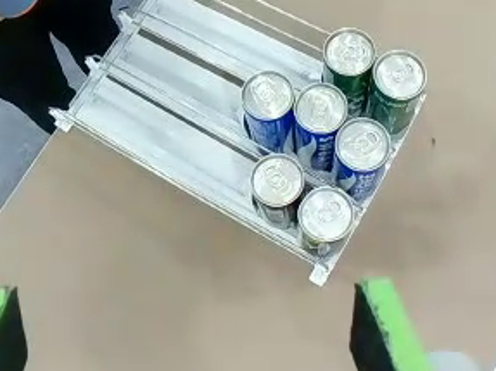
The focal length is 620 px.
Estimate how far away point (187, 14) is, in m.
0.79
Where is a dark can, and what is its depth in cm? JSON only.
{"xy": [400, 71], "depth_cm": 57.3}
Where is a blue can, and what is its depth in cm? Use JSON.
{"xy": [268, 92], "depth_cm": 59.2}
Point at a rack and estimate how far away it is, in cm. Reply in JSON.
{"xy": [158, 97], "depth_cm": 75.8}
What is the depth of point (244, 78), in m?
0.75
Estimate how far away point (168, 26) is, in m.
0.79
